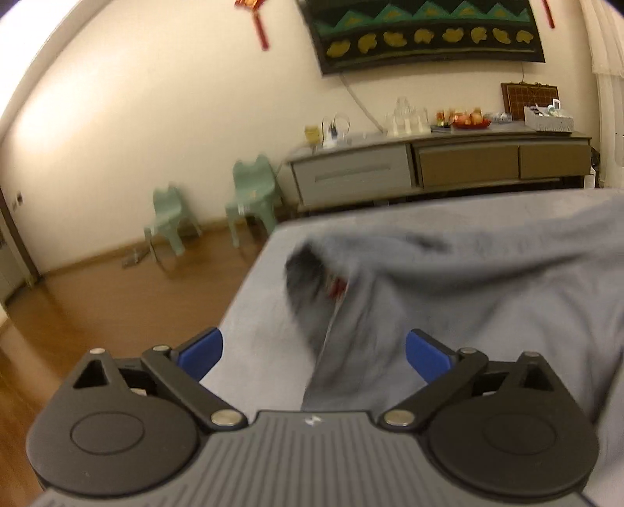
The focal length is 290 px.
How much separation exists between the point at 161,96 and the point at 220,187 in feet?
2.84

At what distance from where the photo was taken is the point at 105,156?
1988 mm

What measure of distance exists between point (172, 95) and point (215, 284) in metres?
1.42

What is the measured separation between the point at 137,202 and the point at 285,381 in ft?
8.28

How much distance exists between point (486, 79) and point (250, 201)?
1.61 m

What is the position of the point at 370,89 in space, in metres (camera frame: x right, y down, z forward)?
(0.328, -1.020, 1.448)

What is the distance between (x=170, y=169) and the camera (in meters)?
1.98

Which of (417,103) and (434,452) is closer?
(434,452)

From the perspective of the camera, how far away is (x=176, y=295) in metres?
1.49

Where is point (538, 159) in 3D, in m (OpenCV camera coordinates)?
(1.177, -0.560, 1.115)

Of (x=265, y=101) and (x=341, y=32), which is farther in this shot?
(x=265, y=101)

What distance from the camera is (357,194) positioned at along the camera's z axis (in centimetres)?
149.6

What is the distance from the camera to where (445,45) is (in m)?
1.13

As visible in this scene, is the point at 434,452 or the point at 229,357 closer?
the point at 434,452

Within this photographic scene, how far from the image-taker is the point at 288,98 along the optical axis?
156.9 centimetres

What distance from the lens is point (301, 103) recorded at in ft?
5.17

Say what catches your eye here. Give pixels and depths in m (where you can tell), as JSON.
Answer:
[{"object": "grey-blue garment", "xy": [449, 296]}, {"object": "long sideboard", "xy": [449, 164], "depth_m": 1.278}, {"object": "wooden floor", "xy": [117, 312], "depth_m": 1.499}, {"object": "pale grey table", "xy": [269, 289], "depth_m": 0.467}]

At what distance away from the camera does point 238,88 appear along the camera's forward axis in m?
1.58
